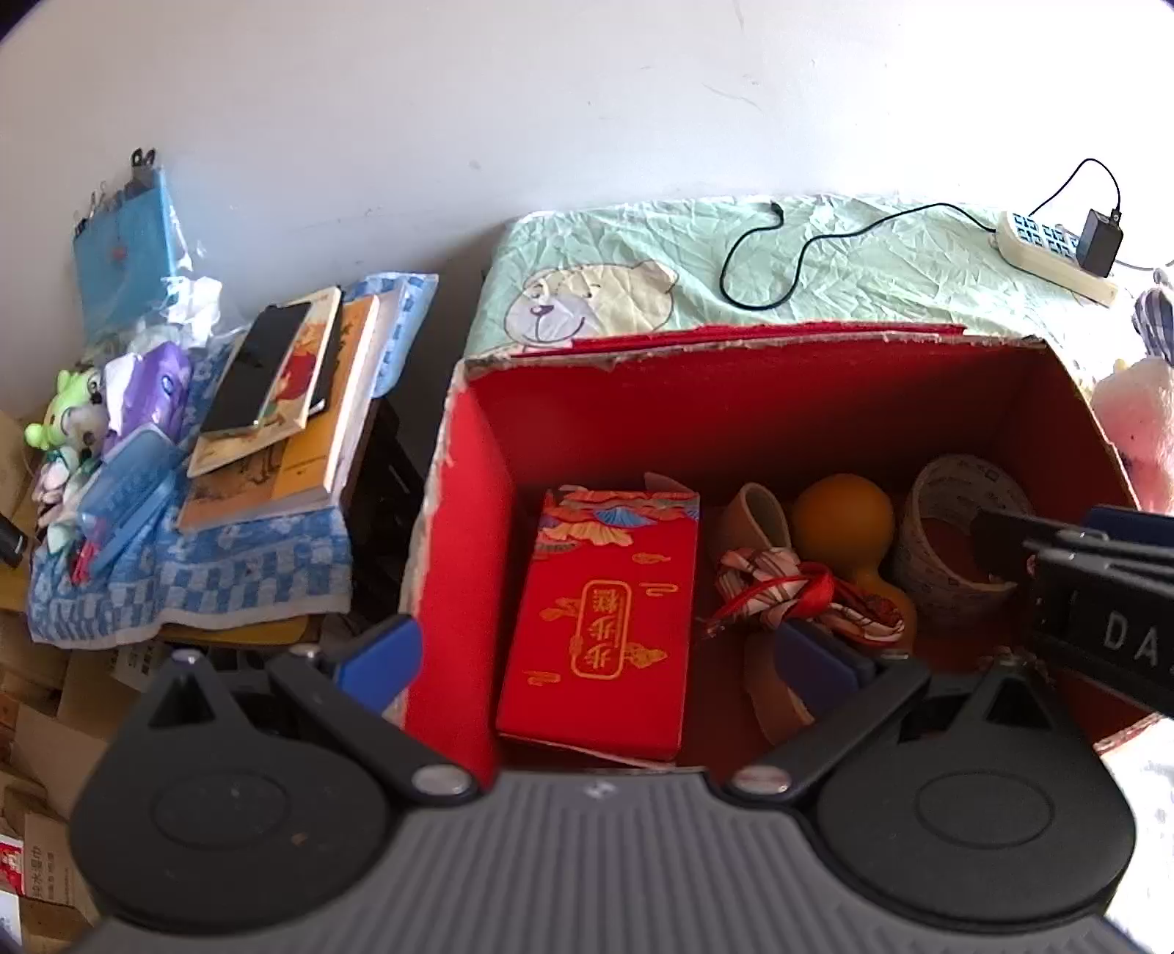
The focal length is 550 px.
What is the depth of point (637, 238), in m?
0.511
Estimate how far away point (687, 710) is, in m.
0.254
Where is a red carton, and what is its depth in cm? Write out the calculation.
Location: (596, 667)
Edges: (518, 613), (689, 628)
Size in pixels = √((689 − 518)² + (628 − 613)²) = 172 px
Physical size ≈ 7.9 cm
Depth = focal length × physical size ÷ size in pixels = 550 × 7.9 ÷ 172 = 25.3 cm
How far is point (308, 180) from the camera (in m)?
0.508
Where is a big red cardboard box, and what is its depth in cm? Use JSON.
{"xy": [715, 409], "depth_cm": 25.2}
